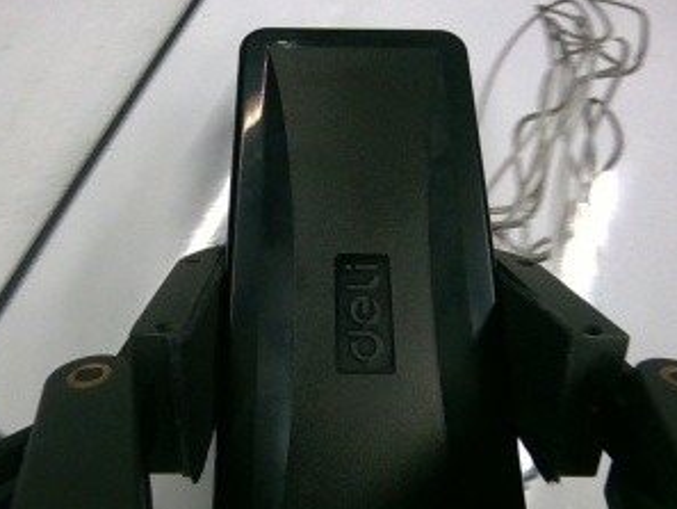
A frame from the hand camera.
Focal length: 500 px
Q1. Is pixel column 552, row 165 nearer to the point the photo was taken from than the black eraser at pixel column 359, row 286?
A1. no

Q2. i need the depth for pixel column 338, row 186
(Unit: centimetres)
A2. 8.5

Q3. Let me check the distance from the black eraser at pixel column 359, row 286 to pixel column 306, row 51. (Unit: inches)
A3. 1.8

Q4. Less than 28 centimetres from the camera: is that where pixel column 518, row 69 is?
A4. yes

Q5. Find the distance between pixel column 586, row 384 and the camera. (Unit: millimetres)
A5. 66

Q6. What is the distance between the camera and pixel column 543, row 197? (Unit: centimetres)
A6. 13.0

